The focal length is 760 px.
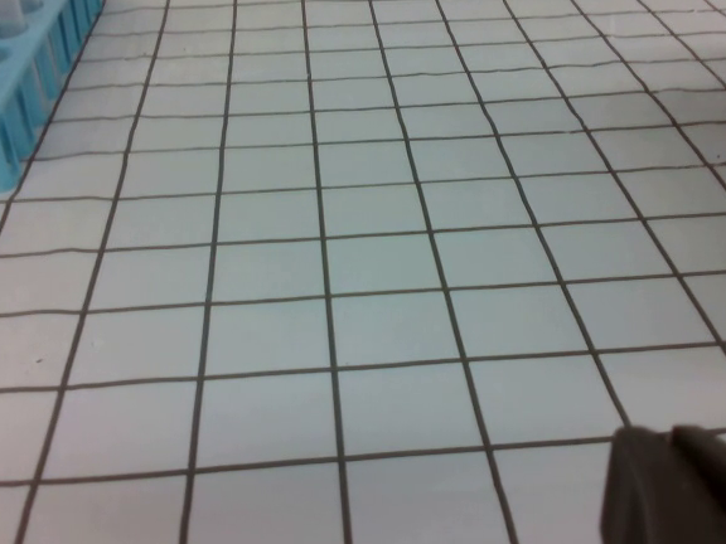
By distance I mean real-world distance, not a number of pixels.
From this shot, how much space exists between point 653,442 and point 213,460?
0.18m

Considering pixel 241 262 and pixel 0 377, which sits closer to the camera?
pixel 0 377

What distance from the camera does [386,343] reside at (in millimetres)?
303

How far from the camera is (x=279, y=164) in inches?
15.73

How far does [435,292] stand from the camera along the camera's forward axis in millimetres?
326

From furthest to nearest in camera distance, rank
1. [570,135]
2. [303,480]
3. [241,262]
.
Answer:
[570,135] → [241,262] → [303,480]

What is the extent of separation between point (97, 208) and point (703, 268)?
0.28 metres

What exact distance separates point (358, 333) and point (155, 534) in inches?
4.30

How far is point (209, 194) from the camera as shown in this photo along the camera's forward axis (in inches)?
14.83

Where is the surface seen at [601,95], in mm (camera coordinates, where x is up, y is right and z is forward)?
(107, 144, 464)

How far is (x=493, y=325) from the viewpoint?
0.31 meters

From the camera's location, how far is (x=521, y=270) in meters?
0.34

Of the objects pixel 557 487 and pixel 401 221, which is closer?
pixel 557 487

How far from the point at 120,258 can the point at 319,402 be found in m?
0.12

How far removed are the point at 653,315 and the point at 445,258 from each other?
9.0cm

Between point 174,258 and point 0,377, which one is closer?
point 0,377

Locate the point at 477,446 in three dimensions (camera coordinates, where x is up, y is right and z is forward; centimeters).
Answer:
(-6.1, 4.0, 26.6)

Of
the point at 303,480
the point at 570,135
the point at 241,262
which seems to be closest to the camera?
the point at 303,480

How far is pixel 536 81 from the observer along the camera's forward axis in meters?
0.48

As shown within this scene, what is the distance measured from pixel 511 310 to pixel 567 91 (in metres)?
0.20

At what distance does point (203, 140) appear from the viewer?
0.41m

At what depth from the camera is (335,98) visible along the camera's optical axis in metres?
0.46

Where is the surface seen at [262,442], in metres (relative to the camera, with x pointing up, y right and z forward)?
(-0.060, -0.035, 0.265)
